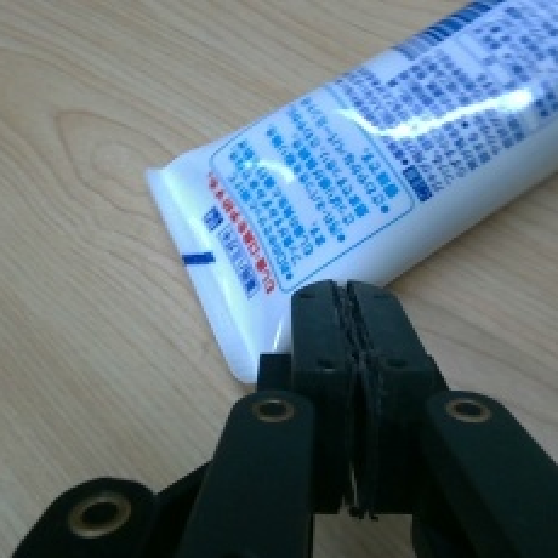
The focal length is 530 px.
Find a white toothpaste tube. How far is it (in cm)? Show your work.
Location: (326, 195)
Edges: (412, 39), (518, 193)
Size in the image = √((518 - 412)² + (193 - 39)²) = 187 px
Actual size ≈ 4.2 cm
Depth = focal length · actual size / size in the image = 530 · 4.2 / 187 = 11.9 cm
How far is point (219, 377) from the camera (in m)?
0.115
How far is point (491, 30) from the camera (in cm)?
11.0
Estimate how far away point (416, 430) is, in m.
0.073
